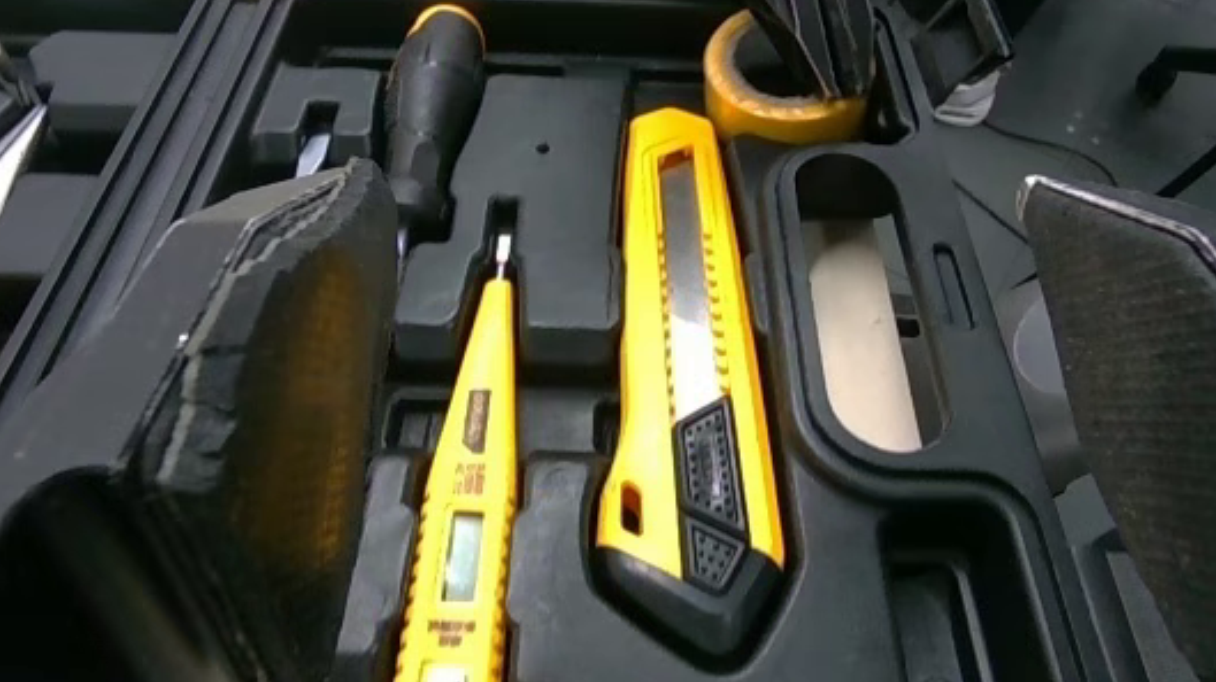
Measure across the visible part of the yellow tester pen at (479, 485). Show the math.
Physical size ≈ 1.7 cm
Endpoints: (429, 479), (516, 491)
Size in the image = sqrt((516 - 429)^2 + (491 - 479)^2) = 88 px
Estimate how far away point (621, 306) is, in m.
0.211
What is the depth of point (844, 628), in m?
0.163
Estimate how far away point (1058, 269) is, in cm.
9.4
